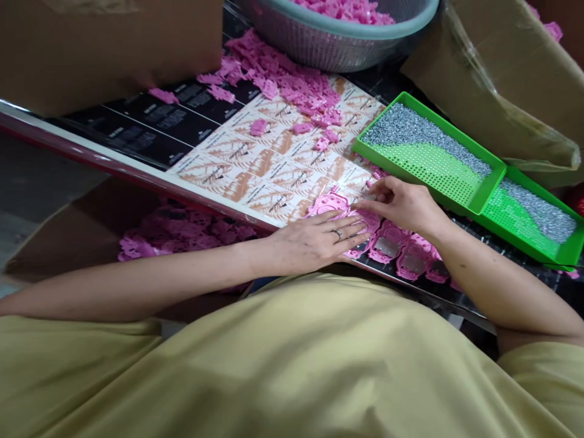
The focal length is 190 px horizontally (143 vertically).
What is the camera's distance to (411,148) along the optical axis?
27.4 centimetres

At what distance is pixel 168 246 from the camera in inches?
26.56

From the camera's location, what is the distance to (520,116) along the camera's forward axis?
0.204 m

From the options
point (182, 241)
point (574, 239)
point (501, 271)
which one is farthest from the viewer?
point (182, 241)

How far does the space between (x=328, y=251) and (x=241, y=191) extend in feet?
0.490

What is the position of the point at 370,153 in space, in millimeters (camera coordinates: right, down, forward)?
(117, -130, 267)

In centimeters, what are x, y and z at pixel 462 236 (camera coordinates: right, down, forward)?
(18.6, 2.6, 17.3)

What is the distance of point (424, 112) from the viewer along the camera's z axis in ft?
0.865

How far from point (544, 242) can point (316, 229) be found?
46.1cm

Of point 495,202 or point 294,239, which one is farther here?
point 495,202

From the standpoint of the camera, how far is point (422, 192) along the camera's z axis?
197mm

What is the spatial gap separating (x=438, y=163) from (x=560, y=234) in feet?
1.083

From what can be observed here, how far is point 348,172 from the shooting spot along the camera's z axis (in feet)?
0.909

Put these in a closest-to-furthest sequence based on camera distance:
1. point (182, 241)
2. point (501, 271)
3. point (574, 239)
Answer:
point (501, 271), point (574, 239), point (182, 241)

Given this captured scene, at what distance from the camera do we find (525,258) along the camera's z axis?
0.887 feet

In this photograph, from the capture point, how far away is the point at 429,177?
0.269m

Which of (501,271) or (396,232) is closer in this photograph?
(501,271)

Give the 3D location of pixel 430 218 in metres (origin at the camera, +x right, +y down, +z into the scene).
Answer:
(0.155, -0.001, 0.186)

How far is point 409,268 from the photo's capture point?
0.251 metres

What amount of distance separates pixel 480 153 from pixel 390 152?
17.1 centimetres

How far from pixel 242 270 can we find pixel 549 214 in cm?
55.2

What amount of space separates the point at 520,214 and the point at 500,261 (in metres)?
0.246

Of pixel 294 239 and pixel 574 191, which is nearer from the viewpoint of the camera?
pixel 294 239
